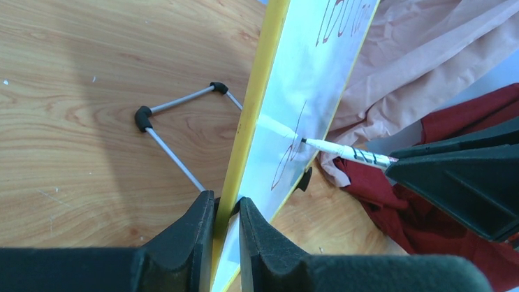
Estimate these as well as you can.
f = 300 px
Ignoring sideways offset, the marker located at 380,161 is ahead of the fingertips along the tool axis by 67 mm.
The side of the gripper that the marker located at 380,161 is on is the right.
